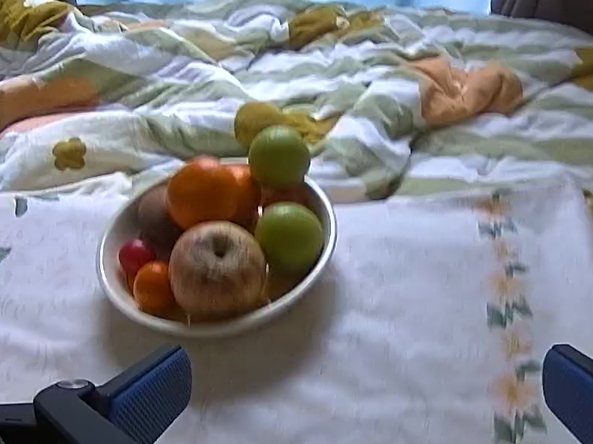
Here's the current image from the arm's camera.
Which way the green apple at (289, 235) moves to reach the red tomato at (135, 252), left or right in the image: left.
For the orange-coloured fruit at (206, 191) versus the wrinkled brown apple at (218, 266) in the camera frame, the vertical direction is up.
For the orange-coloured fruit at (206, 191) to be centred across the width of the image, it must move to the right.
